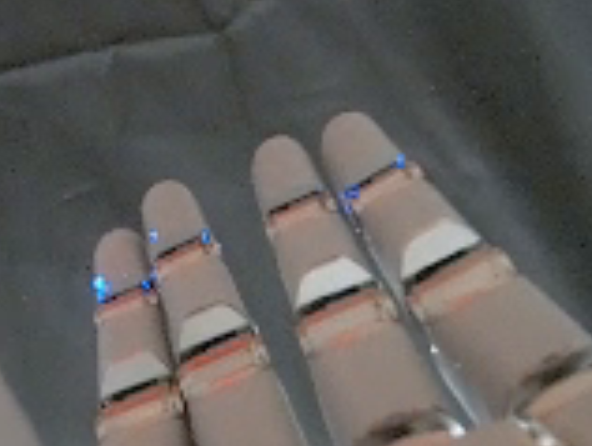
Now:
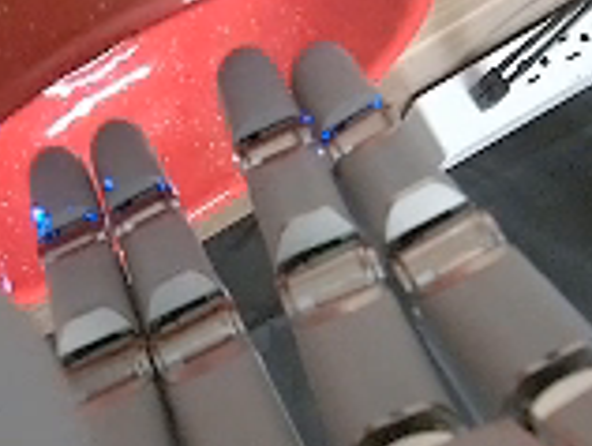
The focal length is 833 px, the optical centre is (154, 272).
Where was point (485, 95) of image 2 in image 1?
out of view
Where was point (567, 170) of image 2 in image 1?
out of view
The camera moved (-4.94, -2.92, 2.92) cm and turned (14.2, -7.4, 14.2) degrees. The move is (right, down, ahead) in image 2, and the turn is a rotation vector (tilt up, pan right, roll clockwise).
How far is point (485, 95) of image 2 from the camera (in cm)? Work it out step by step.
In image 1: out of view, so can't triangulate
Depth by eye ≈ 51.6 cm
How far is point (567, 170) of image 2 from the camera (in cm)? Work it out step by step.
In image 1: out of view, so can't triangulate
Depth by eye ≈ 59.1 cm
